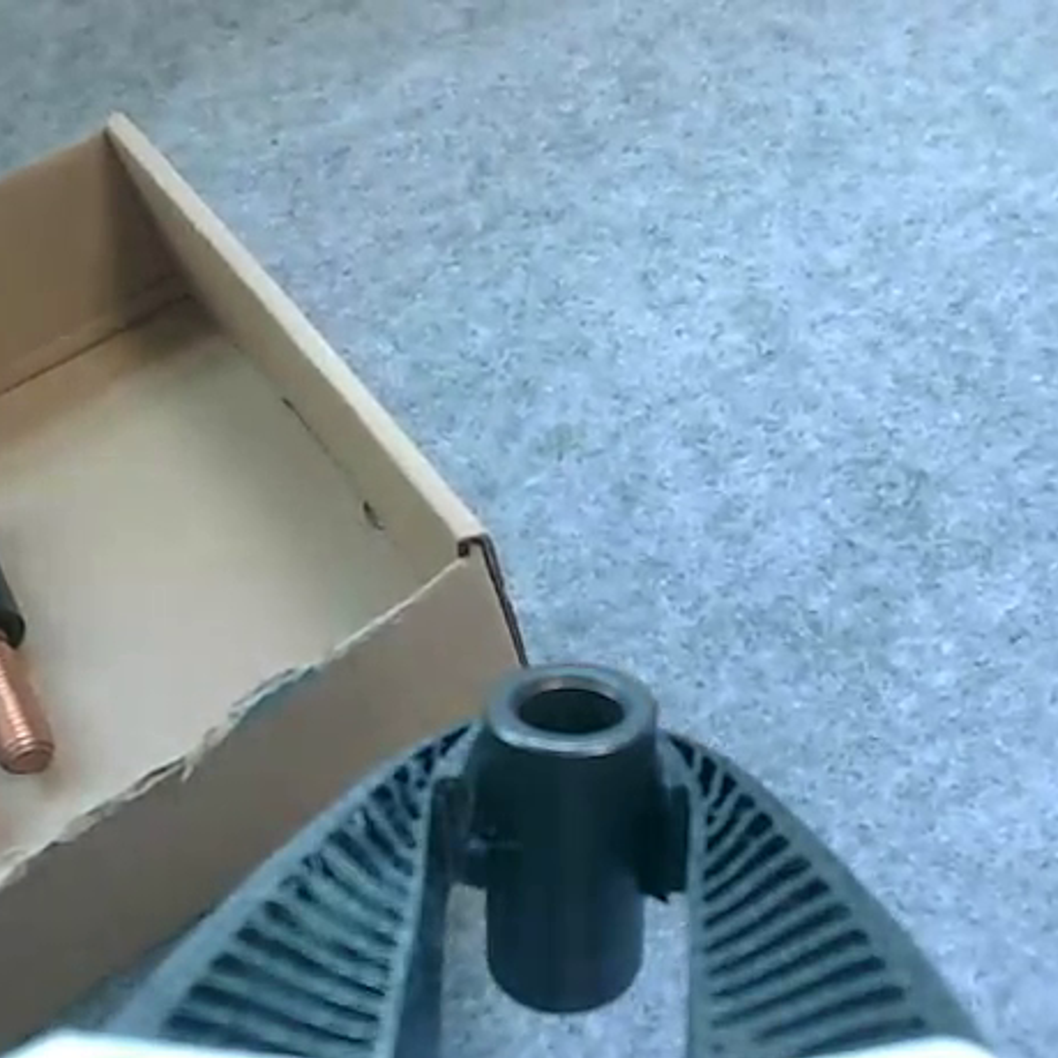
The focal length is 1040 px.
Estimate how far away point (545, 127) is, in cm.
30.2
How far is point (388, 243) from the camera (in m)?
0.28
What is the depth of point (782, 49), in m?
0.31
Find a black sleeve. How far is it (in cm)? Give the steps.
Location: (563, 865)
Opposite edges: (572, 664), (572, 1013)
Span in pixels = 1013 − 664 = 349 px
Physical span ≈ 4.1 cm
Depth = focal length × physical span ÷ span in pixels = 1040 × 4.1 ÷ 349 = 12.2 cm
